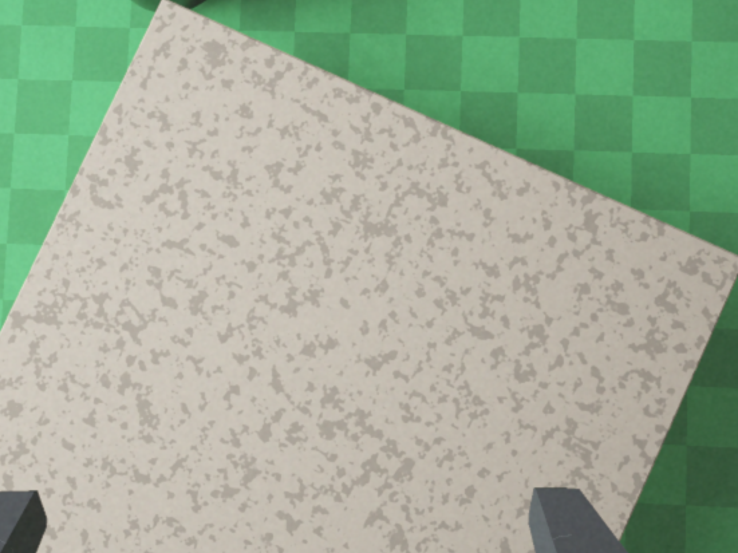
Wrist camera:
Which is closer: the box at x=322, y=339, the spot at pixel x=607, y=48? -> box at x=322, y=339
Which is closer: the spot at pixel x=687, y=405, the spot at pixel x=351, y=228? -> spot at pixel x=351, y=228
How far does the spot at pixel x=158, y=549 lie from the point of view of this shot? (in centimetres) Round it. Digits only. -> 24
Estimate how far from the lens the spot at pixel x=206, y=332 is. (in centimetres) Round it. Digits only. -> 24
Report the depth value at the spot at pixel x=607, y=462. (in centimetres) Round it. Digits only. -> 23
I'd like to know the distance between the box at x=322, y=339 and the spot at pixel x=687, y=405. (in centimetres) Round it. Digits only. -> 19
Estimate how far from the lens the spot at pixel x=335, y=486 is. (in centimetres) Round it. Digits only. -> 24
